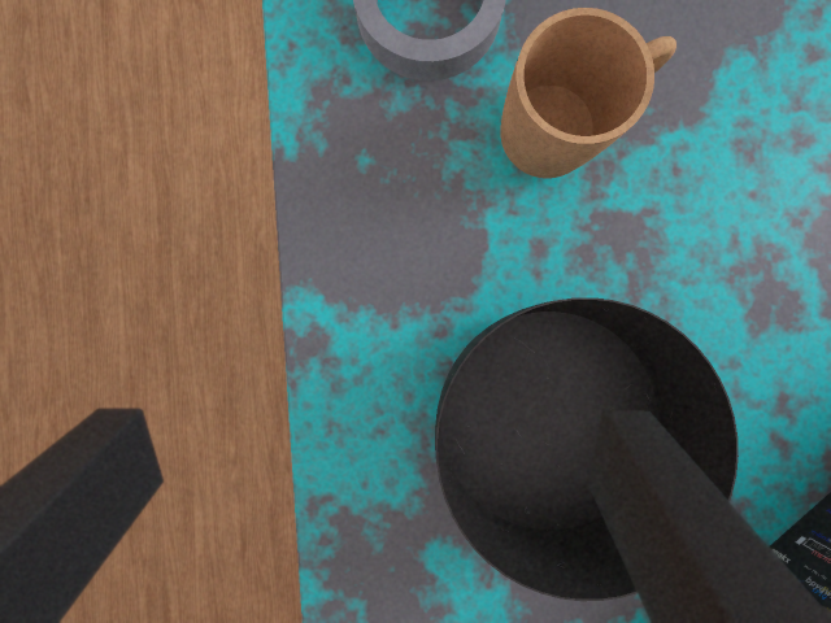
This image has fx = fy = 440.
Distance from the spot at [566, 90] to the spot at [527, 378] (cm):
21cm
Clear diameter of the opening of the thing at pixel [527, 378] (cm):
16cm
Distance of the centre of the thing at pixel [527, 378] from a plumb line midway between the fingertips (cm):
11cm
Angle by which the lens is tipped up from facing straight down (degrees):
1 degree
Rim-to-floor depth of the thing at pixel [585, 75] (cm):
7cm
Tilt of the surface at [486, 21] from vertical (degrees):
89 degrees
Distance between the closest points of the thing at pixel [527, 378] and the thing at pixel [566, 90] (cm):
9cm
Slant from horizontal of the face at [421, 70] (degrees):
90 degrees
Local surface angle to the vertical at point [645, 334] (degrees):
4 degrees
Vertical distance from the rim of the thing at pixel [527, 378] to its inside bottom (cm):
7cm
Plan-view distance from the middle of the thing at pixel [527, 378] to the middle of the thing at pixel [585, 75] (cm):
21cm
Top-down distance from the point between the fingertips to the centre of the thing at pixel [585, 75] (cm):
19cm
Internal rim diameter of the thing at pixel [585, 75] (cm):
7cm
